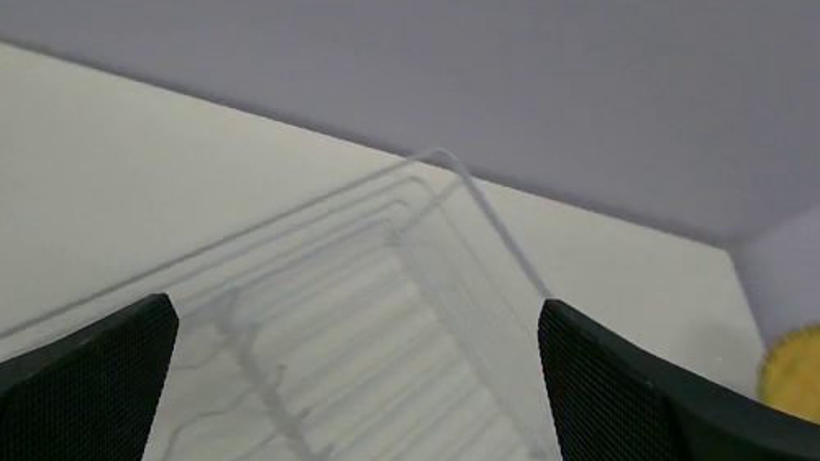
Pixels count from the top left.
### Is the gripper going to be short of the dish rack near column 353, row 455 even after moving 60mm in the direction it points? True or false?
True.

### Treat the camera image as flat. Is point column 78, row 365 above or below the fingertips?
Below.

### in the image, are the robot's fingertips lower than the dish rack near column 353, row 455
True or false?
False.

